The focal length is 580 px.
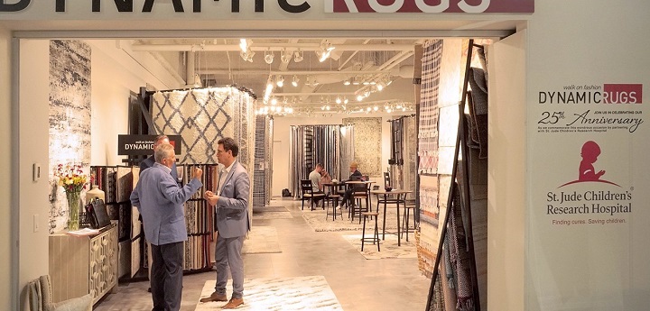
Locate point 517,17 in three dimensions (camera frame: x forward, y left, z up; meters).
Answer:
(3.30, -1.10, 0.79)

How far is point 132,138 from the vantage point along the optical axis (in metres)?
6.88

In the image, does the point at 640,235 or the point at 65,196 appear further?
the point at 65,196

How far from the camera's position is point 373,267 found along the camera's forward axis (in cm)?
790

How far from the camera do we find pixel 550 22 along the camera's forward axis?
3.33 metres

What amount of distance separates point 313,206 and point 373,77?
526 centimetres

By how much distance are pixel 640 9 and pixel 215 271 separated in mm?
5985

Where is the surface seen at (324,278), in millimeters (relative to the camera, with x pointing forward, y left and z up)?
(7156, 6, -1532)

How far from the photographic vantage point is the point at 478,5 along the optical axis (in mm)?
3234

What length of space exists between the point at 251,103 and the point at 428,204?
4489 millimetres

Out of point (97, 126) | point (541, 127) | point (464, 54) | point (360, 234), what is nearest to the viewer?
point (541, 127)

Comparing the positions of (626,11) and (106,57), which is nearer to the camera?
(626,11)

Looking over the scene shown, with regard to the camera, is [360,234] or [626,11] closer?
[626,11]

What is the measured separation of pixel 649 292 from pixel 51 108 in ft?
16.7

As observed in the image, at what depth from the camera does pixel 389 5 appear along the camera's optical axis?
320cm

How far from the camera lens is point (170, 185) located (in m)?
4.84

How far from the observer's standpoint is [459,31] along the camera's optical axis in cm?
345

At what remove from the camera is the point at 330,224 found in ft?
42.7

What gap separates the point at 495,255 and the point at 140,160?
16.0 ft

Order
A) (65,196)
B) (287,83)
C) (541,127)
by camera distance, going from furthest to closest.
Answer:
(287,83)
(65,196)
(541,127)

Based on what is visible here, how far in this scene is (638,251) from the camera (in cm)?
338

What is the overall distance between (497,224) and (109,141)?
5.61 meters

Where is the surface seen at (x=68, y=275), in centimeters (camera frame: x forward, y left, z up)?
(540, 240, -112)
